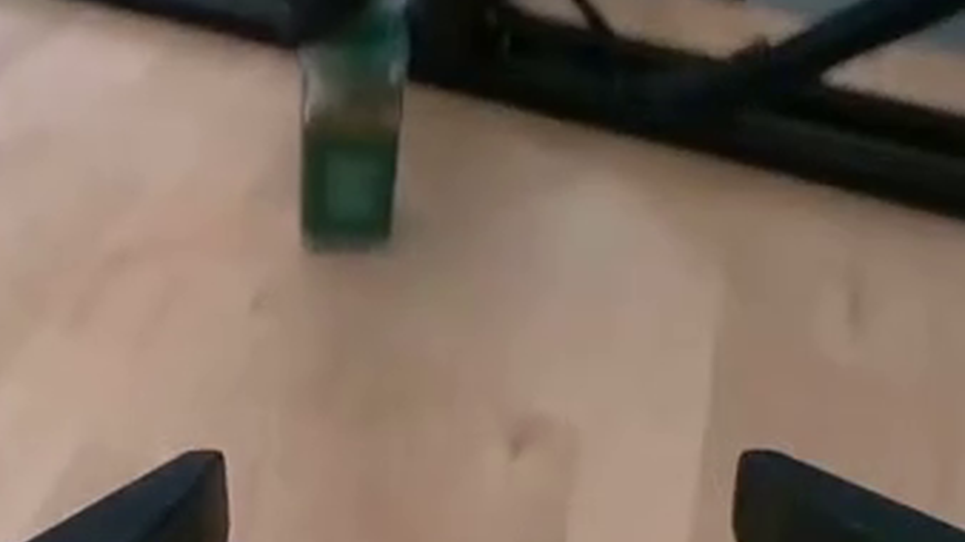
Side to side, the width of the green-lidded jar located at (x=355, y=64) is about 0.040 metres.
Measured from the camera, the green-lidded jar located at (x=355, y=64) is 0.370 metres away.
